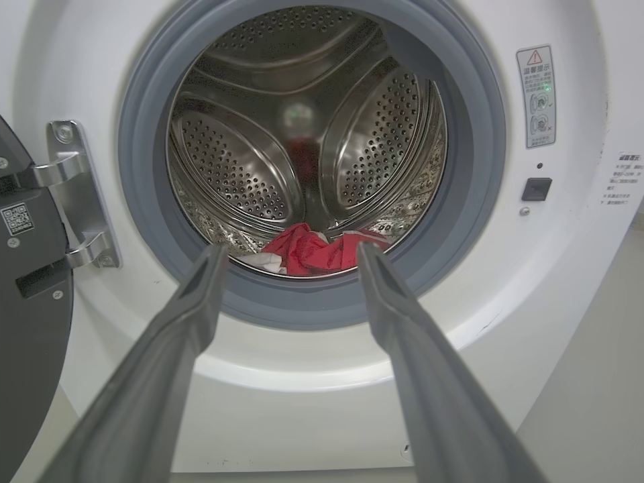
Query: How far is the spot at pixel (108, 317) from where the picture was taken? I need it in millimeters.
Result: 337 mm
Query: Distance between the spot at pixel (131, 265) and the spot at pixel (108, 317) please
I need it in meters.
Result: 0.064 m
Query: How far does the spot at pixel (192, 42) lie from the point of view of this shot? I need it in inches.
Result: 9.2 in
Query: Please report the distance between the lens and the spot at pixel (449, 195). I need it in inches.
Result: 13.8 in
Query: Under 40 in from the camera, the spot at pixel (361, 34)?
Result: yes
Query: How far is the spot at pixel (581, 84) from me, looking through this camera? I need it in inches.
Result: 10.5 in
